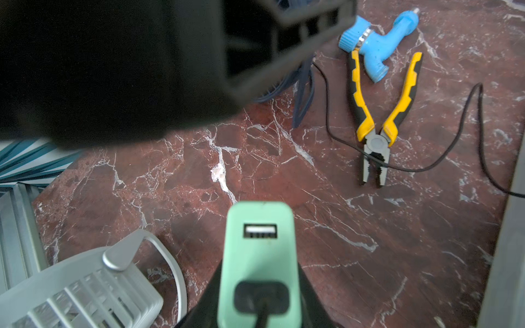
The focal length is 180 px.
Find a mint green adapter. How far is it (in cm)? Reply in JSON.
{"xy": [259, 275], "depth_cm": 6.1}
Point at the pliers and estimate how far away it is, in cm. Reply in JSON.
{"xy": [378, 142], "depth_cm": 20.1}
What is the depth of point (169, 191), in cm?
25.7
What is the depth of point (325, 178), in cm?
21.6
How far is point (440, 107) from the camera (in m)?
0.214
